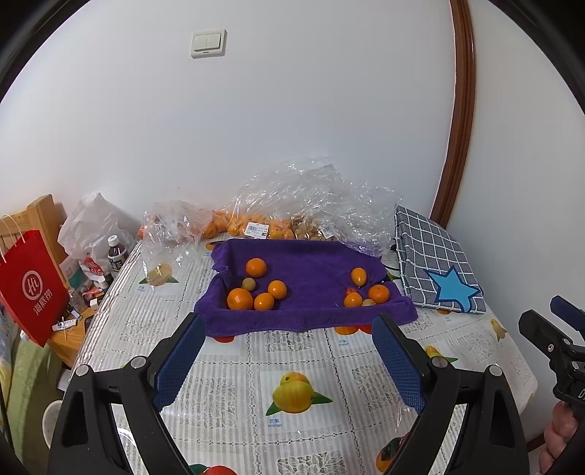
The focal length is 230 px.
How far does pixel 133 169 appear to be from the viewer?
0.517m

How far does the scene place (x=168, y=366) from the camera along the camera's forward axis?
0.228 ft

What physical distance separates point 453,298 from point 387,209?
0.853ft

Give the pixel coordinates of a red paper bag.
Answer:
(31,289)

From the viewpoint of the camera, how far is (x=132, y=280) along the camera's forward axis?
0.387 metres

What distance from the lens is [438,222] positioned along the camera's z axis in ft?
2.303

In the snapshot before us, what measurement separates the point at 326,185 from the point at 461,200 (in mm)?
508

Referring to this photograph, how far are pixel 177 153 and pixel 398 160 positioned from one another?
25.95 inches

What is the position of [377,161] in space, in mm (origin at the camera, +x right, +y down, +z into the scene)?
(268, -282, 605)

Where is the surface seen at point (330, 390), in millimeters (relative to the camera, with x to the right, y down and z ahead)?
(57, 187, 265)

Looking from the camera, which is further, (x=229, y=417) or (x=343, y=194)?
(x=343, y=194)

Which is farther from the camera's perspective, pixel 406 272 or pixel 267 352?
pixel 406 272

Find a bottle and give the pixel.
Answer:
(116, 252)

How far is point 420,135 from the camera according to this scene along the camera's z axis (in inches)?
22.02

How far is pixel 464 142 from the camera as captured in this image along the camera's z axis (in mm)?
515

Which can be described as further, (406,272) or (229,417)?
(406,272)

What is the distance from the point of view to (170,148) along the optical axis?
1.673ft

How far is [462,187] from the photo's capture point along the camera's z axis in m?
0.583

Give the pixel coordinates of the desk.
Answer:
[234,369]

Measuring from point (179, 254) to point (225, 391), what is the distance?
29.8 cm
